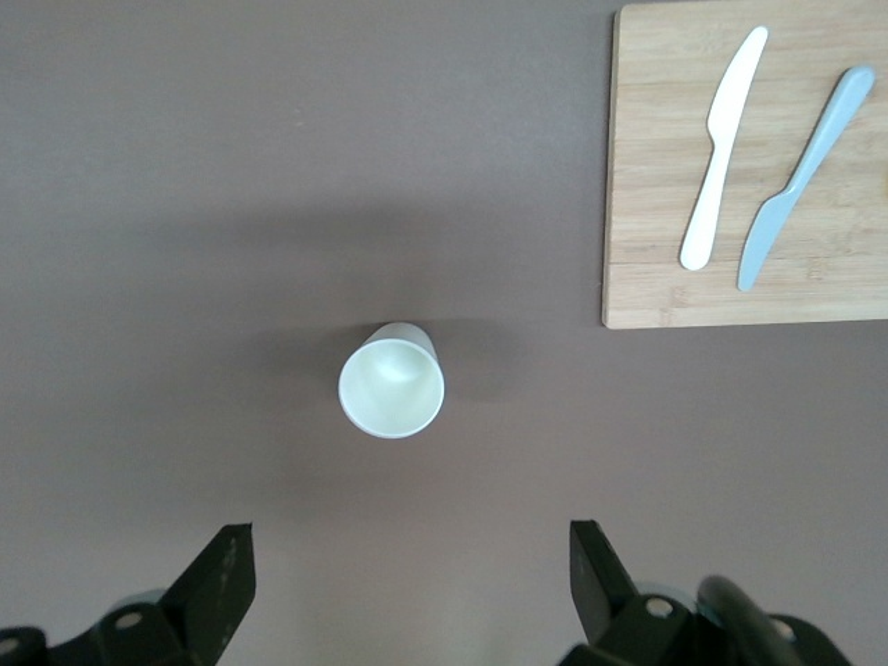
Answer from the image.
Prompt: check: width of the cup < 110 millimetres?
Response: Yep

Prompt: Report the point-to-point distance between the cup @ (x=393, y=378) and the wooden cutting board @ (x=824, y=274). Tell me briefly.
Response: Close to 362 millimetres.

